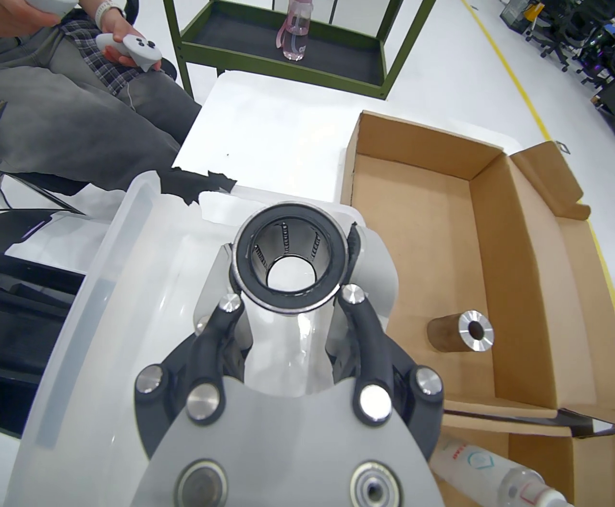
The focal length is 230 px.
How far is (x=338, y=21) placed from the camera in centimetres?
137.5

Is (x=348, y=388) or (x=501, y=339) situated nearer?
(x=348, y=388)

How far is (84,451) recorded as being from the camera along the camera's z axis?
0.184m

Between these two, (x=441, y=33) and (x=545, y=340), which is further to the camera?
(x=441, y=33)

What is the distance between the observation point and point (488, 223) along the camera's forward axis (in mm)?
306

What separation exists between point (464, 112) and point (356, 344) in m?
2.042

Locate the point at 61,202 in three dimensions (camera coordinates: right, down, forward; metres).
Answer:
(-0.647, -0.118, 0.587)

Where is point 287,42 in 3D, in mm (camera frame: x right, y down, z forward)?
(-44, -683, 733)

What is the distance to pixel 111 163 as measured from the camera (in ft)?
1.297

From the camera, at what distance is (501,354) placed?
0.247 meters

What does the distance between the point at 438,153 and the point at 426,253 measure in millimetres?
153

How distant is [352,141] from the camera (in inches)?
12.24

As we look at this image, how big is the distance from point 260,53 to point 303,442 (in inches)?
39.07

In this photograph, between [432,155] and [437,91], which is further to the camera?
[437,91]

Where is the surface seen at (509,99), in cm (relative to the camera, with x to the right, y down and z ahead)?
(169.2, -118.6, 168.7)

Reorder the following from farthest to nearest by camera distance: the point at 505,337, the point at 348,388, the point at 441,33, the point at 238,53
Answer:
1. the point at 441,33
2. the point at 238,53
3. the point at 505,337
4. the point at 348,388

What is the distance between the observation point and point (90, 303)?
0.503 ft

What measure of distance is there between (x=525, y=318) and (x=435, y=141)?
0.806ft

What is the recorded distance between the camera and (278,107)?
0.380m

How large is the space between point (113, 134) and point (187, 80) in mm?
497

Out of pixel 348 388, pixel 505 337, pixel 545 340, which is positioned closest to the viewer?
pixel 348 388

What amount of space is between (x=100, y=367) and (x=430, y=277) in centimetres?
37.5

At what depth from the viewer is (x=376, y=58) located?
80.7 centimetres
